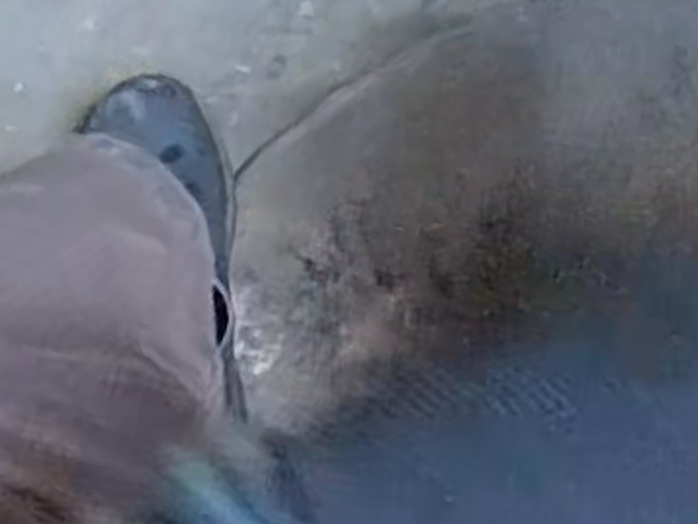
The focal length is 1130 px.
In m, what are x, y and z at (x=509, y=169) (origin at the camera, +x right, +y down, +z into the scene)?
(0.115, -0.067, 0.802)

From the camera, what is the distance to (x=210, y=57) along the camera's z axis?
882 mm

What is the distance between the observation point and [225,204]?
795 mm

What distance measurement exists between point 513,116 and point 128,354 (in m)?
0.40

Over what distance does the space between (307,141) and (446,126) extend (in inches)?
4.04

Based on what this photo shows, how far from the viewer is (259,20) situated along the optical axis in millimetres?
894

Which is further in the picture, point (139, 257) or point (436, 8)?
point (436, 8)

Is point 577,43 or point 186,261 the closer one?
point 186,261

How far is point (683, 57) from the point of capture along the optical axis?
31.49 inches

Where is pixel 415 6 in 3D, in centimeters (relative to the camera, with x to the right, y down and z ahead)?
(5.1, -19.8, 86.4)

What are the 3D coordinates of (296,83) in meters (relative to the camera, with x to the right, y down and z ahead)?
(-0.040, -0.136, 0.857)

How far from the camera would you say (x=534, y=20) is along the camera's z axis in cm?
84.7

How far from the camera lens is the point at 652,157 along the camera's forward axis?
0.77m

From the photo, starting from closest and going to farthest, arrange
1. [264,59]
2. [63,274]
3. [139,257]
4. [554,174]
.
[63,274]
[139,257]
[554,174]
[264,59]

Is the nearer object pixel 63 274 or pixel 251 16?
pixel 63 274

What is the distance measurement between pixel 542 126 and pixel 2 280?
46.7 centimetres

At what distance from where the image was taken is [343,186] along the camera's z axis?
814 millimetres

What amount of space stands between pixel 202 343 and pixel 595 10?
43.8cm

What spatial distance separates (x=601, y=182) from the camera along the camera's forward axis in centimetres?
77.9

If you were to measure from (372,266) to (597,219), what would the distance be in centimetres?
16.0

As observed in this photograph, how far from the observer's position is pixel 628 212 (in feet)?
2.51

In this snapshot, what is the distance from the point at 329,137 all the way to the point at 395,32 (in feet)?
0.34

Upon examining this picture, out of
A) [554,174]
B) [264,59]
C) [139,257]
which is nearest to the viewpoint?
[139,257]
